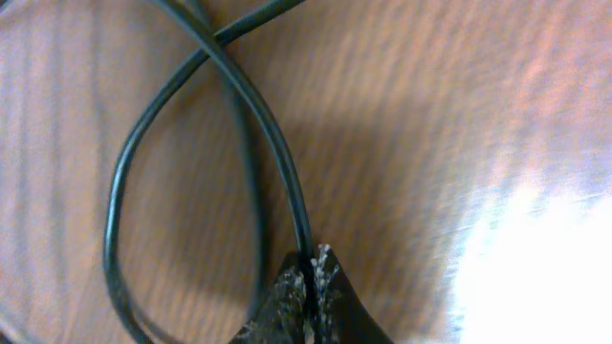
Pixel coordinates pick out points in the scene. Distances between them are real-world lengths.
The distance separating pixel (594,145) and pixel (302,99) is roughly 7.7 cm.
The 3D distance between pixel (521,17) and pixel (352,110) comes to 4.8 cm.
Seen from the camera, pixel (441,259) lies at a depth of 8.8 cm.
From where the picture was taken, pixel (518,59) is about 7.9 cm away.
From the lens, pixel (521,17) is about 7.8 cm away.
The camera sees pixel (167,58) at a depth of 10.7 cm.
